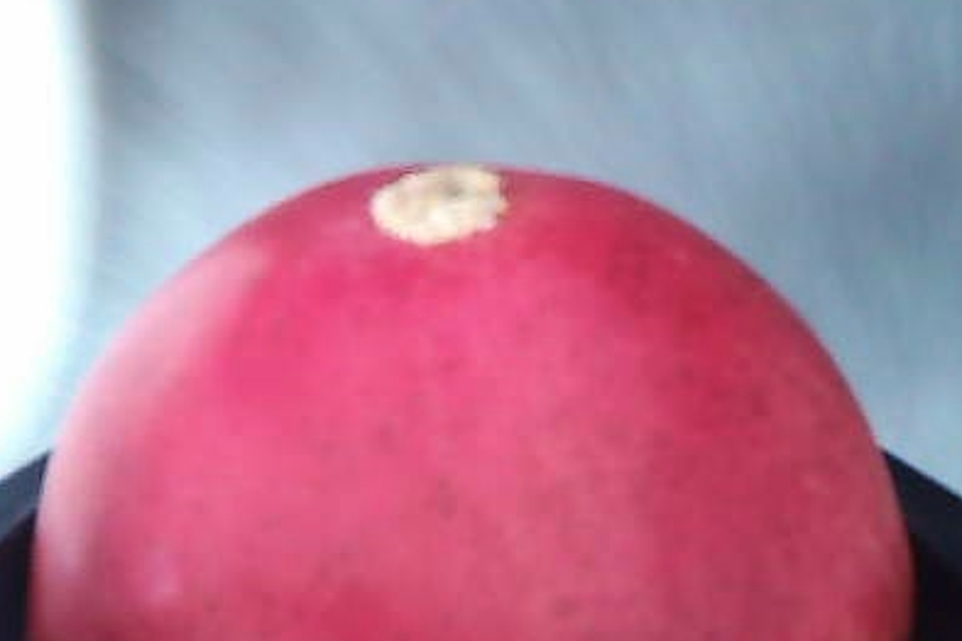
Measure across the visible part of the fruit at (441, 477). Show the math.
True size ≈ 6.8 cm
Endpoints: (50, 477), (887, 477)
Size in pixels = 887 − 50 = 837 px
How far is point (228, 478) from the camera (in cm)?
7.7
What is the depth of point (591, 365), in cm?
7.9
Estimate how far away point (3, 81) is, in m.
0.182
